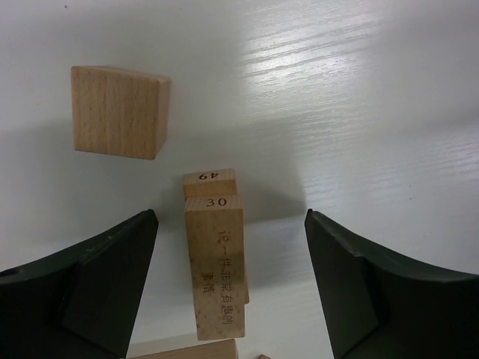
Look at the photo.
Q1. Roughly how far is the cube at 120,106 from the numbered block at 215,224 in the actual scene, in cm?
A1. 5.9 centimetres

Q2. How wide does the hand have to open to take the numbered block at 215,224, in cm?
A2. 2.4 centimetres

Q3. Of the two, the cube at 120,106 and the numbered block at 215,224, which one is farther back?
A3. the numbered block

